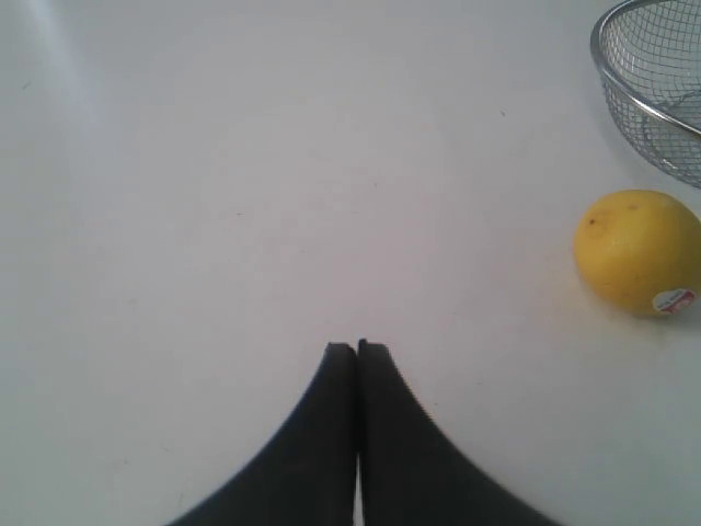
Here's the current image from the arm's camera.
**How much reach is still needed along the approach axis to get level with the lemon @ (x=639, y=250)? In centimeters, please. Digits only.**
11.3

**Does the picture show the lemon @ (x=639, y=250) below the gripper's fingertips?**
no

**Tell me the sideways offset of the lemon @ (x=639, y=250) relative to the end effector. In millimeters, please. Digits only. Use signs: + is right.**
+121

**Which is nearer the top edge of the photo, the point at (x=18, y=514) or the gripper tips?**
the gripper tips

